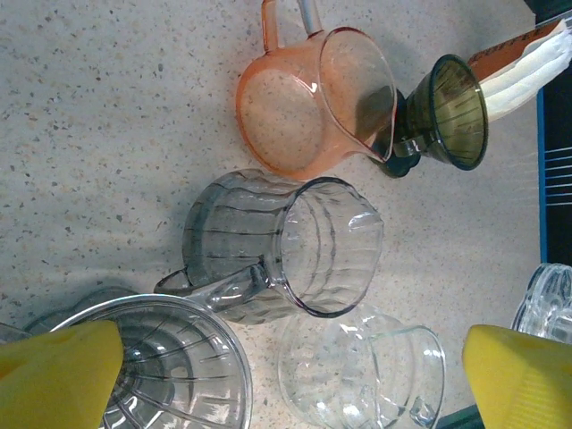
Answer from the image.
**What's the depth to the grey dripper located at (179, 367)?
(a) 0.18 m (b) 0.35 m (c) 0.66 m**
a

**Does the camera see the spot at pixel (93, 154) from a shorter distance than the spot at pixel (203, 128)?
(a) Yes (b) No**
a

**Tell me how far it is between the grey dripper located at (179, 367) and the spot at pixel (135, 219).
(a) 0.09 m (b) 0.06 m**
a

